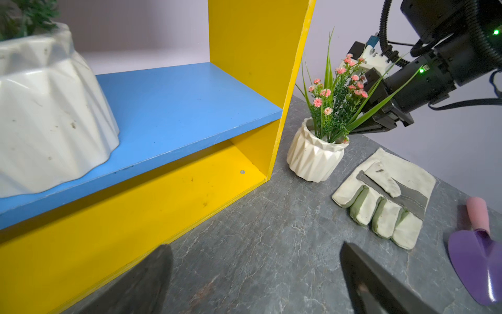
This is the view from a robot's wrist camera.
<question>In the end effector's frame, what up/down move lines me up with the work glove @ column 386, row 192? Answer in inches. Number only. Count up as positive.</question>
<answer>-5.2</answer>
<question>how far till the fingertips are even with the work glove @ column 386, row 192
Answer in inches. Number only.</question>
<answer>8.6</answer>
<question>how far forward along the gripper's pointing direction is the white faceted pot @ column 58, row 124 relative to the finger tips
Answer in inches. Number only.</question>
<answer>1.7</answer>
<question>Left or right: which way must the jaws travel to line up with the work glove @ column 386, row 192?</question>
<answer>right</answer>
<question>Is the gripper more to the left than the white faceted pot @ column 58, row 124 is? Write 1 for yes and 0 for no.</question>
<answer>0</answer>
